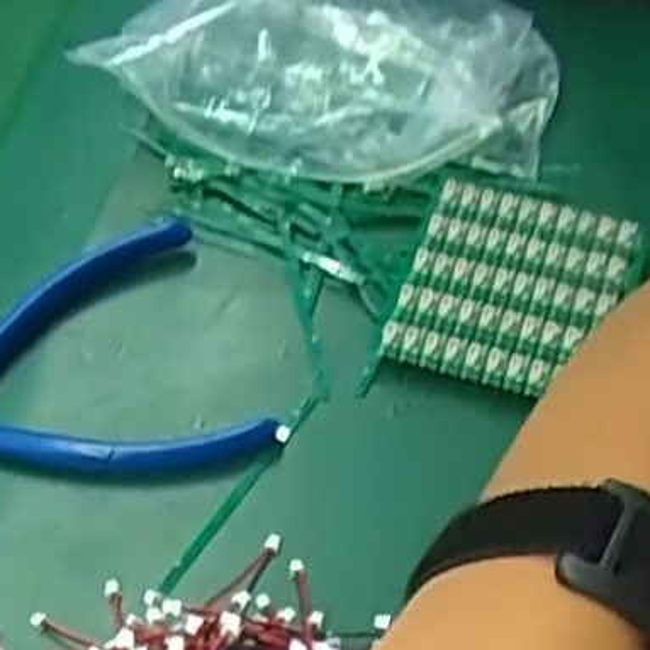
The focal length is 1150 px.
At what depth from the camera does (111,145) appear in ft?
1.673

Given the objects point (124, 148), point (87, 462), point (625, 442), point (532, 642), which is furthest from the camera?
point (124, 148)

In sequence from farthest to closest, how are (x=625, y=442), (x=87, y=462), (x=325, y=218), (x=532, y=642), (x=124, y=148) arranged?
(x=124, y=148), (x=325, y=218), (x=87, y=462), (x=625, y=442), (x=532, y=642)

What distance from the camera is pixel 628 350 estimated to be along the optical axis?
316mm

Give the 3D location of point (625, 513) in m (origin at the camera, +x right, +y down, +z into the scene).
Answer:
(0.064, 0.040, 0.243)

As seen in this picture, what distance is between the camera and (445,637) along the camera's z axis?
228 mm

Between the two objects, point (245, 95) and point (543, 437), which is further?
point (245, 95)

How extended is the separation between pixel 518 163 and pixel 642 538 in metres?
0.251

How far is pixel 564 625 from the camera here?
0.220m

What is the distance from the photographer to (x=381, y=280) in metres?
0.437

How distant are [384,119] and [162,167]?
0.092 metres

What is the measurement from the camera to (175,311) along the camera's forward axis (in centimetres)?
43.4

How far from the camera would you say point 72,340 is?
424mm

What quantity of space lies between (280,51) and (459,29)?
7.8 cm

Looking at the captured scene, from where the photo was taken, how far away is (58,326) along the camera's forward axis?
16.84 inches

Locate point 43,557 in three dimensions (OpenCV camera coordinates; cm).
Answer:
(-9.1, 7.5, 36.5)

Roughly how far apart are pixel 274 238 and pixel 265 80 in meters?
0.075

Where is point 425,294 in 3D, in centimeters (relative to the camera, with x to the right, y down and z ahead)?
(3.6, -1.1, 41.4)

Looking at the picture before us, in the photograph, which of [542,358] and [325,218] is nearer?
[542,358]

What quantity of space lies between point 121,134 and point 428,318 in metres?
0.172

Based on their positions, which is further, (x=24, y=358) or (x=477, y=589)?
(x=24, y=358)

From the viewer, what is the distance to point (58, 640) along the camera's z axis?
0.344 meters
